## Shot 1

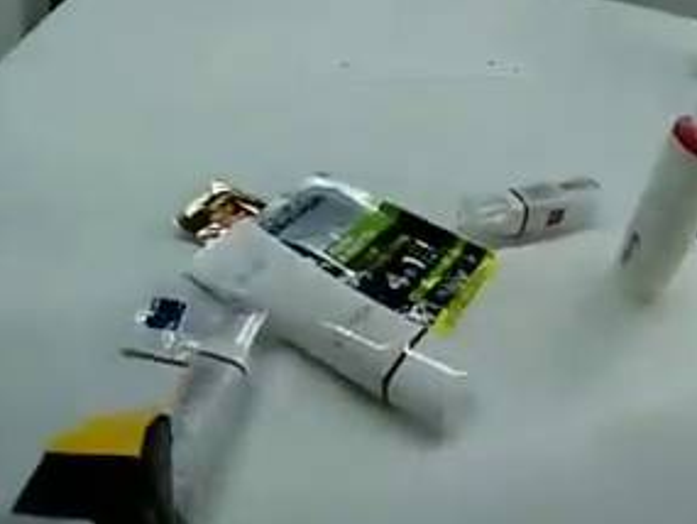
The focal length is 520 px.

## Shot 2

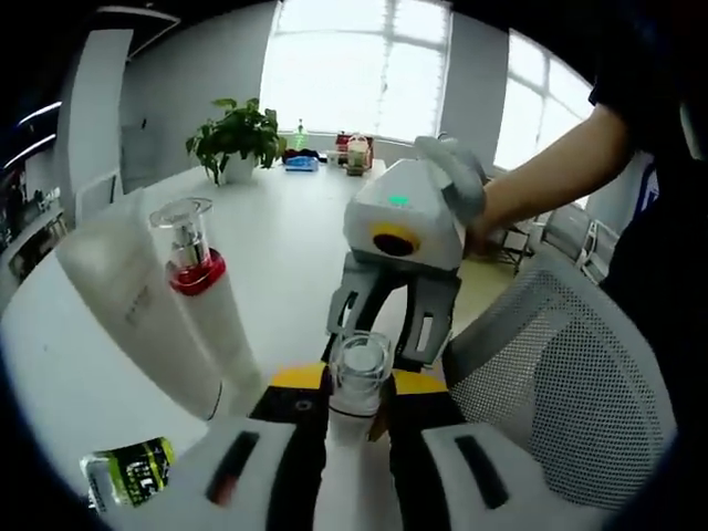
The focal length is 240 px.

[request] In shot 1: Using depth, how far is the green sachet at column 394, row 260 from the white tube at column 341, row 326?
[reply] 8.9 centimeters
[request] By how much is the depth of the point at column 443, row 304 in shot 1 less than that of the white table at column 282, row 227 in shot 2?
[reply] 15.8 centimeters
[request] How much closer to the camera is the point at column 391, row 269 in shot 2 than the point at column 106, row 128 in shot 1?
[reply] 28.8 centimeters
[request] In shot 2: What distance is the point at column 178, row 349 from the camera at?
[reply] 10.0 centimeters
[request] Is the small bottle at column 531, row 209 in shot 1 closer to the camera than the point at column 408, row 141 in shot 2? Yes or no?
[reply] yes
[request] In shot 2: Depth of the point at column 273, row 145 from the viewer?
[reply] 71.9 centimeters
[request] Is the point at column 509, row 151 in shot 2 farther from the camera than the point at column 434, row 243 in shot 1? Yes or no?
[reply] yes
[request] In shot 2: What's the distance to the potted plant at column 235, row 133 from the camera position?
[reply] 61.2 centimeters
